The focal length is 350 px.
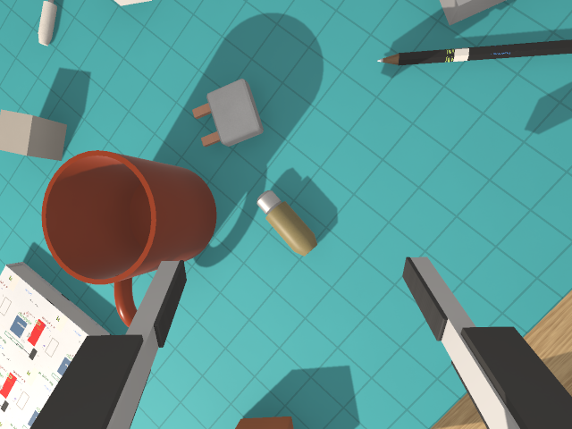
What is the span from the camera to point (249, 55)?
0.25 m

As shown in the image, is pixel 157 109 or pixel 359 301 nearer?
pixel 359 301

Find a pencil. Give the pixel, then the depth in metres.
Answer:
(481, 53), 0.211 metres

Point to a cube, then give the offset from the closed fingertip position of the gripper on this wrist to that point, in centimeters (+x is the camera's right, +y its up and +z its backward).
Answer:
(31, 135), offset (-19.7, 8.6, -9.6)

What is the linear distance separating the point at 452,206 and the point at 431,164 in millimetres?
30

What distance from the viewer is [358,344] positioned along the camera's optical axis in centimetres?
23.9

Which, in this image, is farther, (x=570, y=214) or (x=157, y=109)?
(x=157, y=109)

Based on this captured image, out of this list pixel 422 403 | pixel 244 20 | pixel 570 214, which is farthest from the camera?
pixel 244 20

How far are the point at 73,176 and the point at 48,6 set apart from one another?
0.17m

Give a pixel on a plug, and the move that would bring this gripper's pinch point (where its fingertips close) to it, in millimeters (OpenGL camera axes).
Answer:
(287, 223), offset (-4, 20, -64)

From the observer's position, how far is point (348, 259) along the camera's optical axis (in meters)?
0.24

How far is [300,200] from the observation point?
24.6cm

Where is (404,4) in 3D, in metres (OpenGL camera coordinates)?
(0.078, 0.138, -0.228)

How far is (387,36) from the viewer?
23.0 cm

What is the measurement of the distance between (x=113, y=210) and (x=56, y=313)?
0.332 feet

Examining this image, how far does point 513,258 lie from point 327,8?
20.6cm

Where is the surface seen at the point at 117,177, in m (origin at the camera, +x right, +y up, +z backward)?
(-0.118, 0.026, -0.242)

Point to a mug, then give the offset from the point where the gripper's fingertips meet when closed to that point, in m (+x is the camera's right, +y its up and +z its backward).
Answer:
(117, 219), offset (-0.131, 0.022, -0.094)

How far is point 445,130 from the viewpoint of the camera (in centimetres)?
22.4

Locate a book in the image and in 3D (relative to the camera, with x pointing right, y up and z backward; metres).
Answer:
(35, 342), at (-0.204, -0.104, -0.282)

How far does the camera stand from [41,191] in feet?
0.97

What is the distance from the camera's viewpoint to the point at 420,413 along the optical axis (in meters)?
0.23
